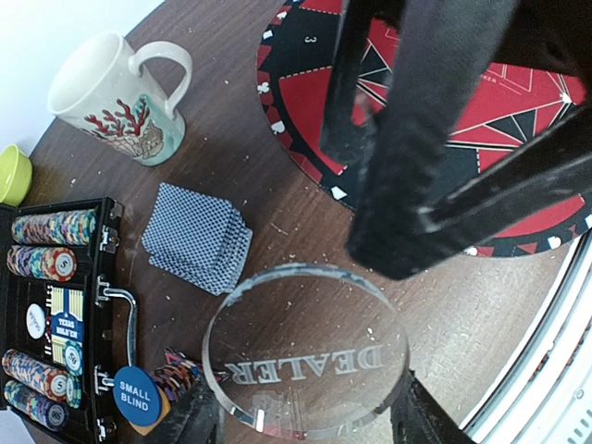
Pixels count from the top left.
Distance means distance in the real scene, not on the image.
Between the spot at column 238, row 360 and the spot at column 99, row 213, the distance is 11.3 in.
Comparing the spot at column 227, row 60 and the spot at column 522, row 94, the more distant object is the spot at column 227, row 60.
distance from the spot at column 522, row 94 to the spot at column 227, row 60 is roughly 14.0 in
